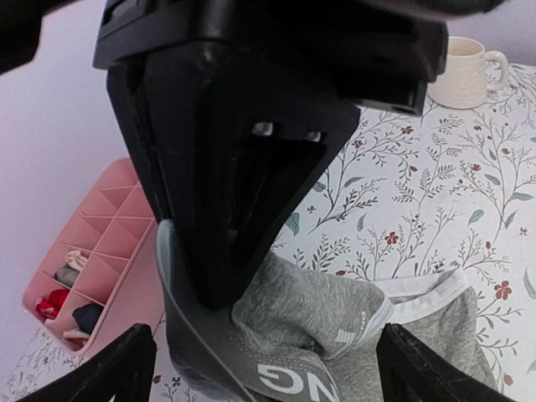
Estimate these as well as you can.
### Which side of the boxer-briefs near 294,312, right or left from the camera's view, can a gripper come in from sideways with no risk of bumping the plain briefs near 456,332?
left

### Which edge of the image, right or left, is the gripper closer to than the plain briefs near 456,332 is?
left

